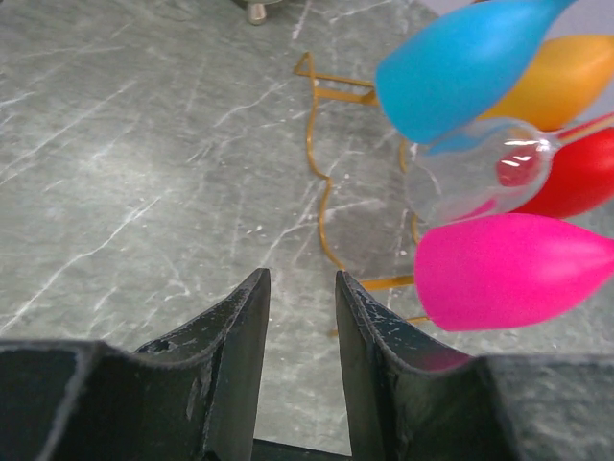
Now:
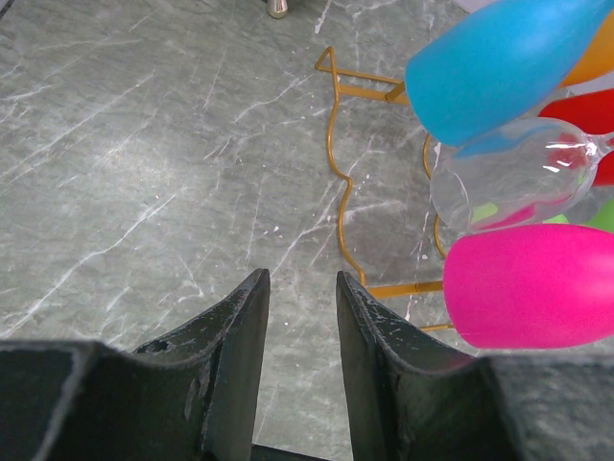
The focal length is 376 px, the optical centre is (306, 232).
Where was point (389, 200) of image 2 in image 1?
[368, 198]
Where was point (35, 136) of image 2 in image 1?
[19, 142]
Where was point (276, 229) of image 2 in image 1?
[259, 228]
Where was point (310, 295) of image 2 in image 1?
[293, 291]
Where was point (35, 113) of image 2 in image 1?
[20, 119]
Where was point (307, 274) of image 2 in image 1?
[290, 271]
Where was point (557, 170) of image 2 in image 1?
[516, 165]
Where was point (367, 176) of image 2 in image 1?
[346, 175]
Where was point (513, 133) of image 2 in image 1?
[474, 133]
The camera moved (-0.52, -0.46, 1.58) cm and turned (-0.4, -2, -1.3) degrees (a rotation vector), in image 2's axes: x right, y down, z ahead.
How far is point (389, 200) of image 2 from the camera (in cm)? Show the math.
In image 1: (368, 198)
Lens distortion: small
Without the rotation = (368, 198) rotated by (0.4, 2, 1.3) degrees = (382, 197)
Disparity in x = 382 - 389 = -7 px, too small to triangulate
Depth ≈ 48.1 cm
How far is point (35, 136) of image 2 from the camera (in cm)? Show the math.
In image 1: (19, 142)
Lens distortion: small
Without the rotation = (19, 142) rotated by (0.4, 2, 1.3) degrees = (41, 135)
Disparity in x = 41 - 35 = 6 px, too small to triangulate
Depth ≈ 33.2 cm
